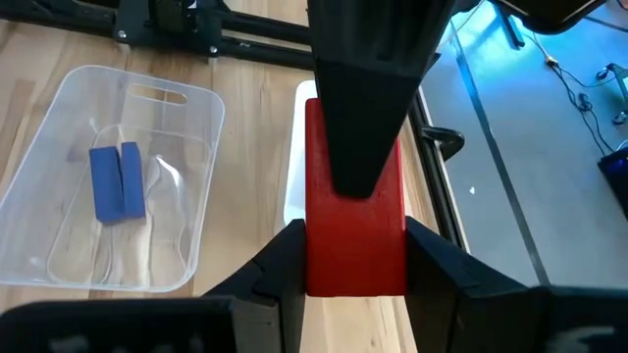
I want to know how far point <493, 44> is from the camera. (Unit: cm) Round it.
Point <493, 44> sits about 264 cm away.
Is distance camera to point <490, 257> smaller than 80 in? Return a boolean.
True
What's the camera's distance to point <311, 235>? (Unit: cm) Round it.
Point <311, 235> sits about 9 cm away.
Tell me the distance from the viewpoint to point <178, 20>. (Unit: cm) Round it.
The camera is 39 cm from point <178, 20>.
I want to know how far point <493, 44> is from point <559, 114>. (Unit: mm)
Just about 775 mm.
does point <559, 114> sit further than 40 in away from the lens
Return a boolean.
True
